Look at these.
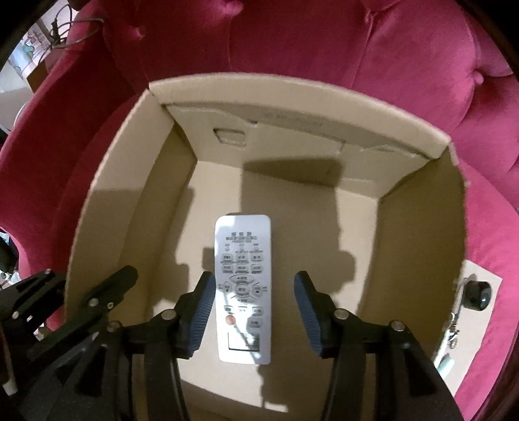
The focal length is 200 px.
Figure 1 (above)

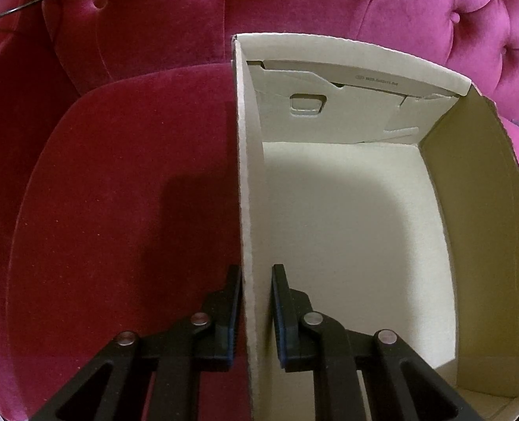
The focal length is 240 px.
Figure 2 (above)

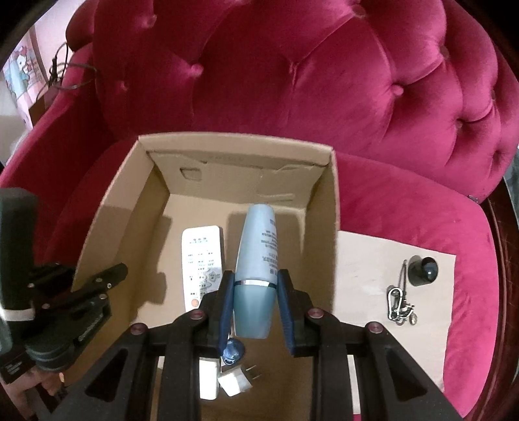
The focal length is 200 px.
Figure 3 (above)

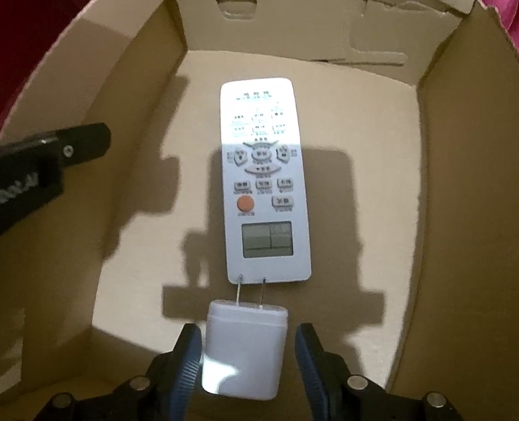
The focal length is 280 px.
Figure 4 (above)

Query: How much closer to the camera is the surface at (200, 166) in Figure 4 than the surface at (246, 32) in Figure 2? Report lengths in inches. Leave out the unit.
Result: 3.0
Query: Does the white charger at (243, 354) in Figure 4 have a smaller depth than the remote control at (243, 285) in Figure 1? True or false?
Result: True.
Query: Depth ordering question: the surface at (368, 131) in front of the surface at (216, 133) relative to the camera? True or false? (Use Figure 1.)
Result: True.
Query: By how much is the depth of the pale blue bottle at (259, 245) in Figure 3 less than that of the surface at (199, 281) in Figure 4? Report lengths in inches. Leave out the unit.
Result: 1.7
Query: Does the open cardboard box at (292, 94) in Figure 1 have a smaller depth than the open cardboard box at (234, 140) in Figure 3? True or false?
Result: True.
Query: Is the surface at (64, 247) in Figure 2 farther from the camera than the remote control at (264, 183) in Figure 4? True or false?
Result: True.
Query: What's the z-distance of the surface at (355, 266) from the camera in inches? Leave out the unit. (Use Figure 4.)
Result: 6.2
